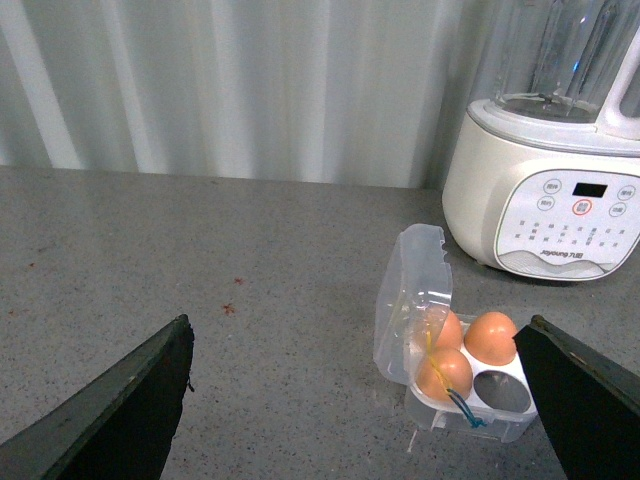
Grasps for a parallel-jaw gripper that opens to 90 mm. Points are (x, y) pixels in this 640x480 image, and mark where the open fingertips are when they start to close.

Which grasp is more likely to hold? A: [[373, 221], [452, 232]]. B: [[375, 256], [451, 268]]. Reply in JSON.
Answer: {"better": "B", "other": "misses"}

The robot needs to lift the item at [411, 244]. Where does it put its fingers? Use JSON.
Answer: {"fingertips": [[377, 257], [455, 280]]}

